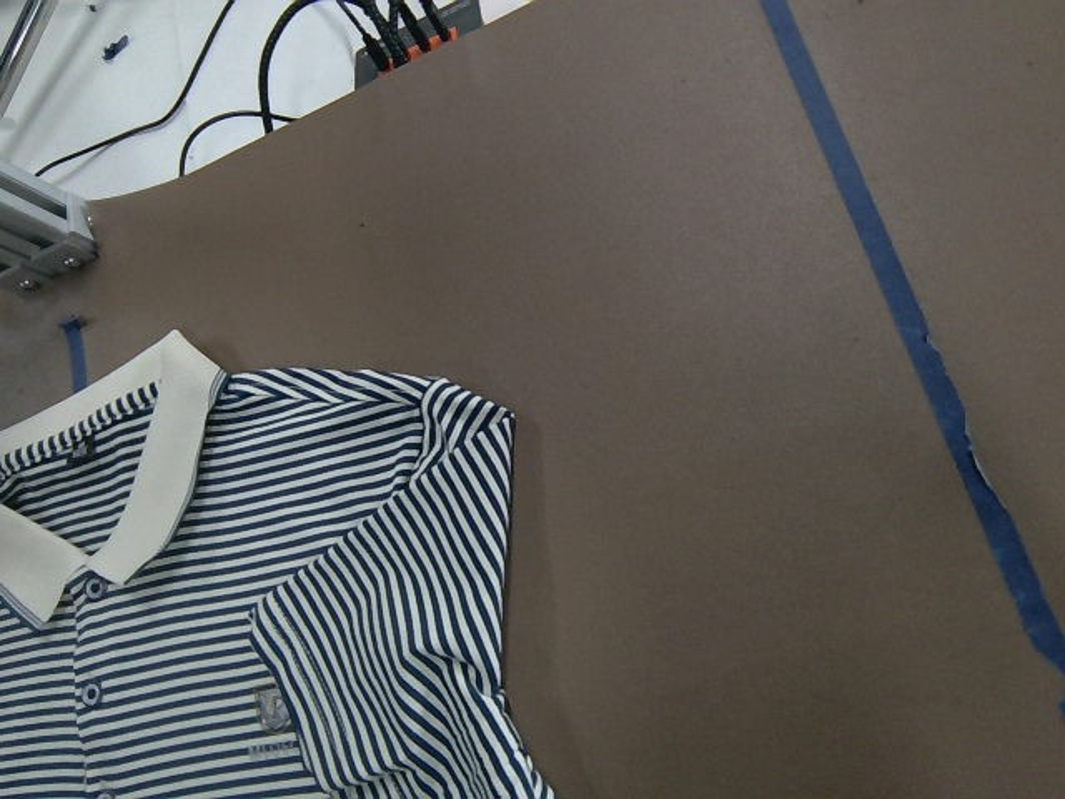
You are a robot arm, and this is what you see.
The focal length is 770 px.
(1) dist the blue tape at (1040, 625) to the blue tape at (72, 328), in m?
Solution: ~0.479 metres.
